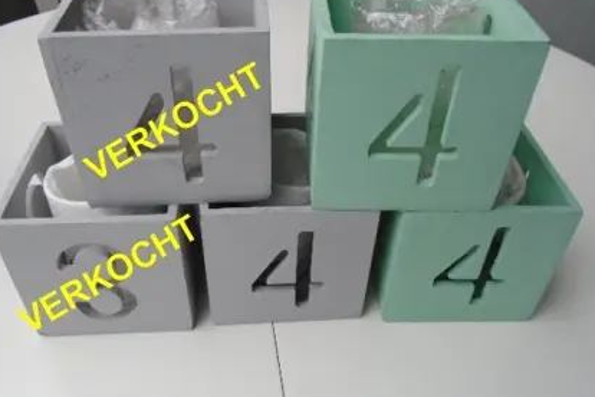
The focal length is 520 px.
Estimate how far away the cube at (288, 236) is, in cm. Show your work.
Opposite edges: (291, 113), (291, 320)
Actual size ≈ 17.1 cm
Size in pixels = 320 − 113 = 207 px
Depth = focal length × actual size ÷ size in pixels = 520 × 17.1 ÷ 207 = 43.0 cm
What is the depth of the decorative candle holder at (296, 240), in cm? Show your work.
Opposite edges: (290, 113), (289, 321)
Actual size ≈ 17.0 cm
Size in pixels = √((290 − 289)² + (321 − 113)²) = 208 px
Depth = focal length × actual size ÷ size in pixels = 520 × 17.0 ÷ 208 = 42.5 cm
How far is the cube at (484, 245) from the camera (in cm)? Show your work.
Opposite edges: (382, 220), (580, 220)
Actual size ≈ 16.1 cm
Size in pixels = 580 − 382 = 198 px
Depth = focal length × actual size ÷ size in pixels = 520 × 16.1 ÷ 198 = 42.3 cm
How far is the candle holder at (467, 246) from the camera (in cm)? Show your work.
Opposite edges: (382, 221), (580, 221)
Actual size ≈ 16.1 cm
Size in pixels = 580 − 382 = 198 px
Depth = focal length × actual size ÷ size in pixels = 520 × 16.1 ÷ 198 = 42.3 cm
